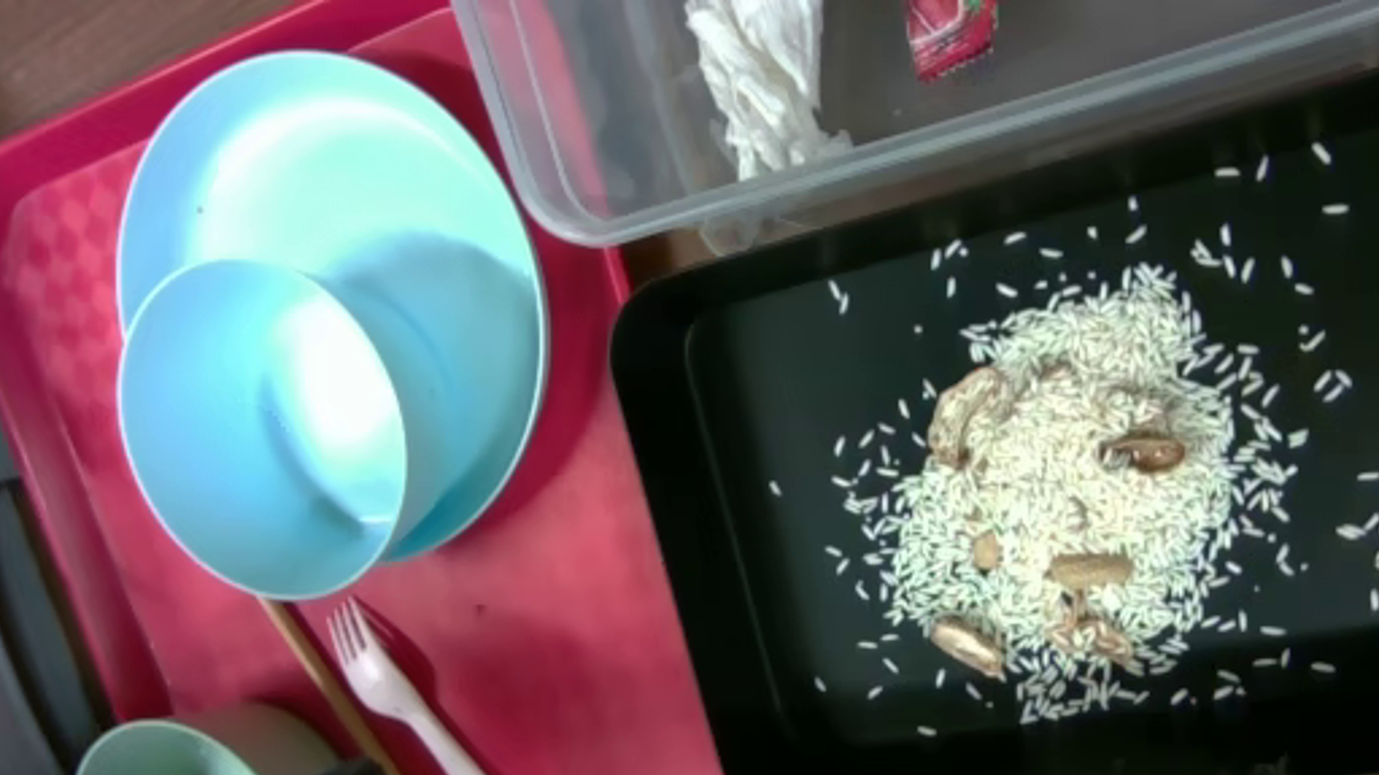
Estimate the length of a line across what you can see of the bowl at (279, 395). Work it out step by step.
Physical span ≈ 12.0 cm
Opposite edges: (122, 358), (430, 508)
Apparent span = √((430 - 122)² + (508 - 358)²) = 343 px
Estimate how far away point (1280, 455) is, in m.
0.269
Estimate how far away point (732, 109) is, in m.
0.257
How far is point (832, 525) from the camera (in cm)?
30.8
